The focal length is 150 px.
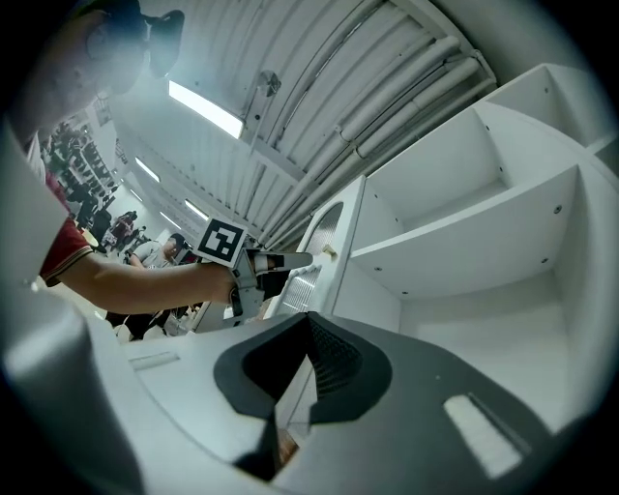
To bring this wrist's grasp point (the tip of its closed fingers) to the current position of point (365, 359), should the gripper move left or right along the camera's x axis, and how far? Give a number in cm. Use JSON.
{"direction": "right", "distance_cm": 2.9}

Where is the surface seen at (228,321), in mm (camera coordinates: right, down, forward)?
(-125, 119, 189)

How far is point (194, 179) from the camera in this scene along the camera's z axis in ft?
8.056

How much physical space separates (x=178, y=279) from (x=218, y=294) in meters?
0.062

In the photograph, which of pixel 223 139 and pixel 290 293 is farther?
pixel 223 139

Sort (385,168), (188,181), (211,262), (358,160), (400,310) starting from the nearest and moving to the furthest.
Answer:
(211,262) < (400,310) < (385,168) < (358,160) < (188,181)

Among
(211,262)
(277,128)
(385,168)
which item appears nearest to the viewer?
(211,262)

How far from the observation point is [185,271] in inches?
6.84

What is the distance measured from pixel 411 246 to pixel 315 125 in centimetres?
148.5

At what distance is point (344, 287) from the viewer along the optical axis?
0.858 ft

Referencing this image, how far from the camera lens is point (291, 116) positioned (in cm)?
115.7

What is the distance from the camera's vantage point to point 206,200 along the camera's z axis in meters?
2.690

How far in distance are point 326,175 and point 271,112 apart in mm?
872

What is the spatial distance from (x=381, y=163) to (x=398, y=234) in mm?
730

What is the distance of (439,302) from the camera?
268 millimetres

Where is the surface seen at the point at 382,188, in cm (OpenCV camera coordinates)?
(24.5, -18.9, 45.4)

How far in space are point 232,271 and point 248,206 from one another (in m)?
2.737

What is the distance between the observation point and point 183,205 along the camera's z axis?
141.84 inches

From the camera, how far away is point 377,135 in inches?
30.04

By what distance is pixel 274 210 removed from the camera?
2429 millimetres

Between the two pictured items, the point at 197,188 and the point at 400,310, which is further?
the point at 197,188

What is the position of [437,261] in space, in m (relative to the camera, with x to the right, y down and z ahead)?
(0.213, 0.031, 0.200)

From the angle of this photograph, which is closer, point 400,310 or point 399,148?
point 400,310

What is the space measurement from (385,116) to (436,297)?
4.261ft

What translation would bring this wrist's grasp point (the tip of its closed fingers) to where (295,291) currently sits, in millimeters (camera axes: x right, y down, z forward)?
(-36, 83, 291)

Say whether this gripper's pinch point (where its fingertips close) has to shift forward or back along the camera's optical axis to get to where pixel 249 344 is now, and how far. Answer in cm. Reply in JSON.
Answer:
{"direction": "back", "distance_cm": 5.0}

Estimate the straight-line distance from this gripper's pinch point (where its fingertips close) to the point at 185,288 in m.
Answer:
0.182
